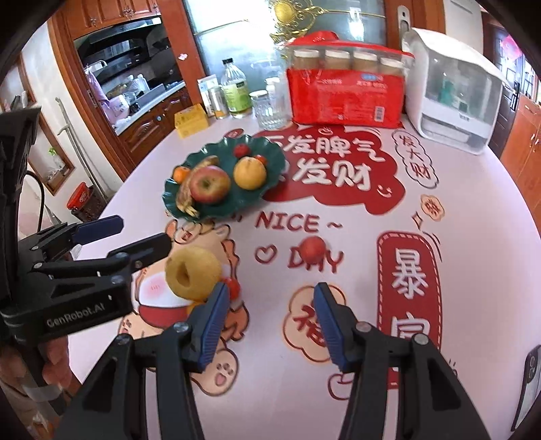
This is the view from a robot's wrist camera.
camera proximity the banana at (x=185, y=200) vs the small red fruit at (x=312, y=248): The small red fruit.
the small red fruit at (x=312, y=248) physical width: 0.033 metres.
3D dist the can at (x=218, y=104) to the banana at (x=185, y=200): 0.428 metres.
